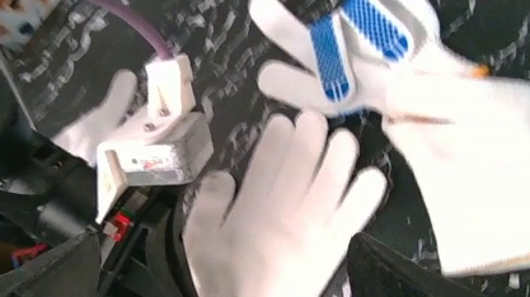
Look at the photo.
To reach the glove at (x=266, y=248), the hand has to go right.
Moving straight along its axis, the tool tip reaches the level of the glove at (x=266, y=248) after 5.3 inches.
